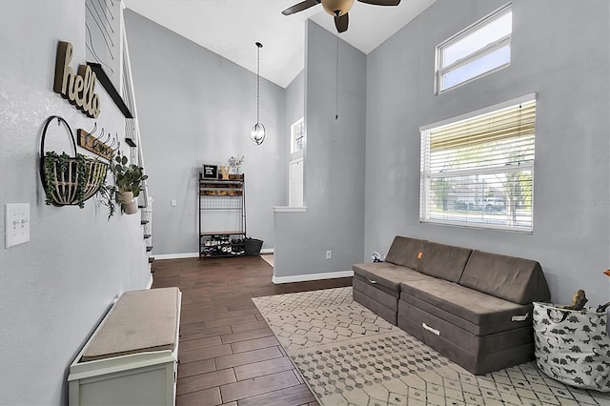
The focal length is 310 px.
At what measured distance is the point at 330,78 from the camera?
4.85 m

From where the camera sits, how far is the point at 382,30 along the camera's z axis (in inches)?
175

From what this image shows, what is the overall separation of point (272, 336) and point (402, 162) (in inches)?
110

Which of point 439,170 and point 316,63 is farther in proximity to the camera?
point 316,63

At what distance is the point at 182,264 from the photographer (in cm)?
582

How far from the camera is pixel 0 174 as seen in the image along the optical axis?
84 centimetres

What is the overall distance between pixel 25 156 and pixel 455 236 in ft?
11.7

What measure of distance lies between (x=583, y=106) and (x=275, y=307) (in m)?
3.37

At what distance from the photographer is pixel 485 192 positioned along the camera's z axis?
314 cm

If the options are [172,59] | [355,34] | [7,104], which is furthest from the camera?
[172,59]

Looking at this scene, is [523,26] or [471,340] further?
[523,26]

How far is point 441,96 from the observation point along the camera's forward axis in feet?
11.8

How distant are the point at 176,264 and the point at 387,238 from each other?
3.90m

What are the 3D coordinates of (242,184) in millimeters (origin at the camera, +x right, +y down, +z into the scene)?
(-1396, -416, 6910)

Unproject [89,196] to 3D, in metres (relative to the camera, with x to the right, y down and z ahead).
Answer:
(-0.94, -0.03, 1.35)

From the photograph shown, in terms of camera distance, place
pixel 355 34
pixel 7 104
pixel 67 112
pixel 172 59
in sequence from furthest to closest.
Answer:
pixel 172 59 → pixel 355 34 → pixel 67 112 → pixel 7 104

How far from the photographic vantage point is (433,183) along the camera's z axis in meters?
3.82

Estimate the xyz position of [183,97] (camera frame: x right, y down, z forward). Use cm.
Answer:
(-251, -218, 639)

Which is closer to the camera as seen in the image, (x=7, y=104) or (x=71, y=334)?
(x=7, y=104)

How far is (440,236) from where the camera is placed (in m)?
3.61

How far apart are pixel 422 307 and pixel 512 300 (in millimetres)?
682

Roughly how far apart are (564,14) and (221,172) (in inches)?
227

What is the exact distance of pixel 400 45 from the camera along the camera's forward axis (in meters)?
4.27
